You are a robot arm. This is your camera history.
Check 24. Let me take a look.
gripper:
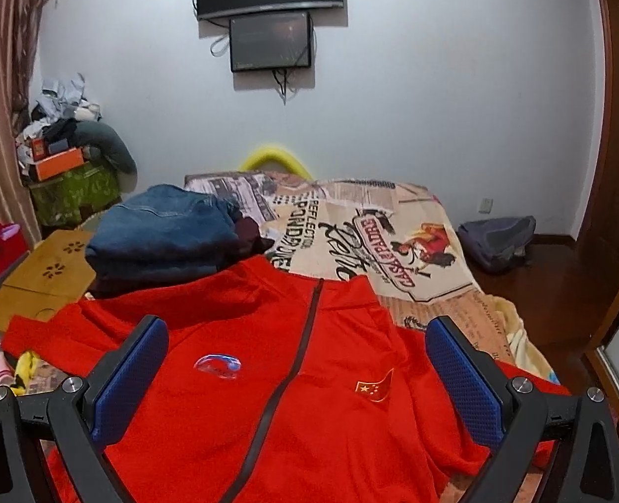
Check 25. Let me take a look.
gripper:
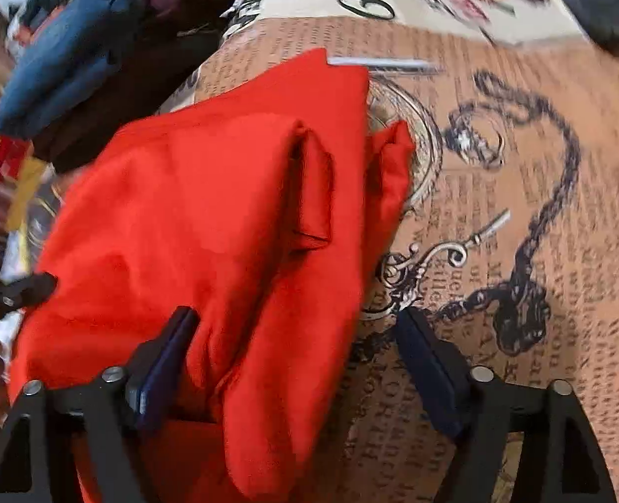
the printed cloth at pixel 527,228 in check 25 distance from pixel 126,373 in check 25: 161 mm
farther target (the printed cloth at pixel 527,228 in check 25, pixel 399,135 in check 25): Pixel 399,135 in check 25
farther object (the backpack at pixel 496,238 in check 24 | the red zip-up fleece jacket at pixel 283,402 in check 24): The backpack
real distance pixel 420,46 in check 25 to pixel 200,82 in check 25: 205 mm
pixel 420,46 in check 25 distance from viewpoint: 202 mm
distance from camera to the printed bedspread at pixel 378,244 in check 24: 704 mm
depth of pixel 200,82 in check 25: 249 mm
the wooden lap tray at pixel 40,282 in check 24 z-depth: 609 mm
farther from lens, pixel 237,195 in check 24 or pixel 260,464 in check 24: Pixel 237,195 in check 24
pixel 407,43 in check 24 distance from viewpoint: 1188 mm
